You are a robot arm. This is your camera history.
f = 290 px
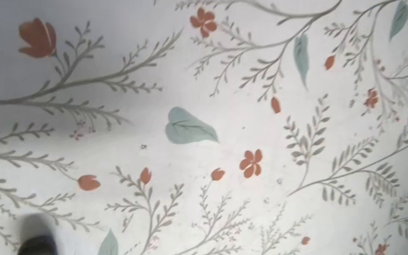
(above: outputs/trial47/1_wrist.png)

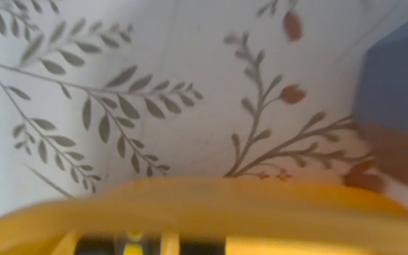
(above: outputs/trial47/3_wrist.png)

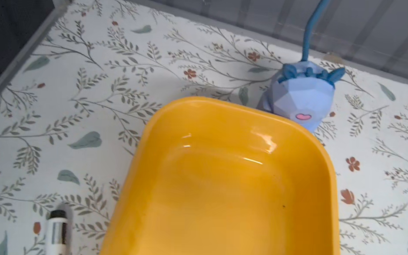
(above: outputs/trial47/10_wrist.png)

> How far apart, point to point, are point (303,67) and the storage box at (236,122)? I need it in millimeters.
75 millimeters
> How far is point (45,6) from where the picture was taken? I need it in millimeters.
407 millimeters
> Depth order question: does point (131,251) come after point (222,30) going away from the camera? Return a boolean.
False
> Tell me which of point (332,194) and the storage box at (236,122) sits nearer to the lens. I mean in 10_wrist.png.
Point (332,194)
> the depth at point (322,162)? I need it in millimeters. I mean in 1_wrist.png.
197 millimeters
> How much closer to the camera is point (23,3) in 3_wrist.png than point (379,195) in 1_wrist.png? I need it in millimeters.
105 millimeters
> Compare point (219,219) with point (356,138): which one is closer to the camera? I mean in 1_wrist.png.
Point (219,219)
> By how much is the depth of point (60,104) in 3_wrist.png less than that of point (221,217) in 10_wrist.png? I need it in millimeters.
158 millimeters
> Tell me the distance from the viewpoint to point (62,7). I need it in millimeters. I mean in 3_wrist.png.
115 millimeters
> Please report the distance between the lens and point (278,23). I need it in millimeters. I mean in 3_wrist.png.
109 millimeters
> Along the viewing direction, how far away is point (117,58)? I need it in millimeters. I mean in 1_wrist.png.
140 millimeters
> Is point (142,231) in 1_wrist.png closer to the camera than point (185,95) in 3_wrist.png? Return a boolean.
False
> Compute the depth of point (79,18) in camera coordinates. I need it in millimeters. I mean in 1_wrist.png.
132 millimeters
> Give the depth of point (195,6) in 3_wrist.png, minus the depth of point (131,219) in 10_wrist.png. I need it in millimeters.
-136 millimeters
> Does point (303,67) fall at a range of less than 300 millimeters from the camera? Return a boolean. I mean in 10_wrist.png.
True
